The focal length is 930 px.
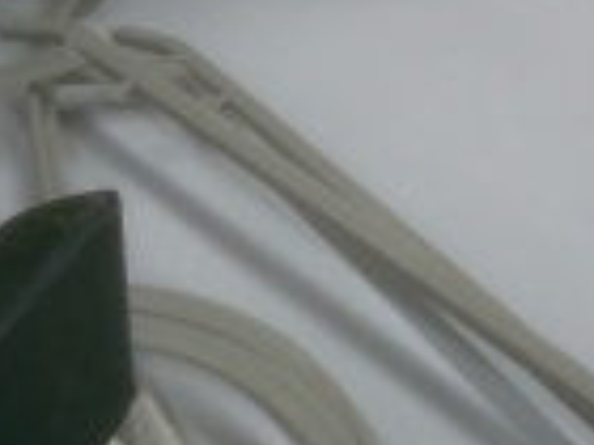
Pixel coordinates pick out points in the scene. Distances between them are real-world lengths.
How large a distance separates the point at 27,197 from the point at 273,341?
3.87 inches

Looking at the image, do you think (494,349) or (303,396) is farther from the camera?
(494,349)

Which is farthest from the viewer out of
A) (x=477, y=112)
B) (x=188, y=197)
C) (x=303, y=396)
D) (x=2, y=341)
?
(x=477, y=112)

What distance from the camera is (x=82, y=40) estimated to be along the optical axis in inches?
12.65

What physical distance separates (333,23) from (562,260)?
0.517 ft

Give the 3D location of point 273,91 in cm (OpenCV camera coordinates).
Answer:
(-0.8, -5.1, 35.5)

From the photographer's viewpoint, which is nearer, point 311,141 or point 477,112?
point 311,141

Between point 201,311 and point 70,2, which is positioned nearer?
point 201,311

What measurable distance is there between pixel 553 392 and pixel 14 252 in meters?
0.185

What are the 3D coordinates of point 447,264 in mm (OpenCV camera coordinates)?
(45, 12, 271)

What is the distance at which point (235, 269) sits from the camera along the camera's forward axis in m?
0.282

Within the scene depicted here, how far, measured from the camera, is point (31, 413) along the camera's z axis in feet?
0.252

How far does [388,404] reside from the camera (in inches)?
9.87

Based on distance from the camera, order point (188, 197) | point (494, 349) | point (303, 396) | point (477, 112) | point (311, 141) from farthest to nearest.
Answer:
1. point (477, 112)
2. point (311, 141)
3. point (188, 197)
4. point (494, 349)
5. point (303, 396)

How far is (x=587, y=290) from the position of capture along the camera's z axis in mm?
292

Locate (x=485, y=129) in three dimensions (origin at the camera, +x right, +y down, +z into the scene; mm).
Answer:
(74, -36, 353)

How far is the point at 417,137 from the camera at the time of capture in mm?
343

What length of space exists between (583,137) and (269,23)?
14.0cm

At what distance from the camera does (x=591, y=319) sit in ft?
0.928

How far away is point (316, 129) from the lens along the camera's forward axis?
0.340m

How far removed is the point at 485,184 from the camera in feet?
1.074

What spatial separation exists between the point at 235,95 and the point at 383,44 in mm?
90

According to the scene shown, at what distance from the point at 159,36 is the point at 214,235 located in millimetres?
98
